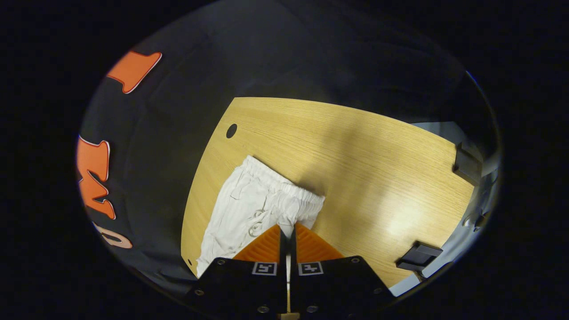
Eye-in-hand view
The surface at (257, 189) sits 11.2in from the camera.
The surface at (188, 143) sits 16.7in from the camera.
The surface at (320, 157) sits 9.5in from the camera.
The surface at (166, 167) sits 15.1in from the camera.
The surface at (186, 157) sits 17.4in from the camera.
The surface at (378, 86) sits 18.9in from the camera.
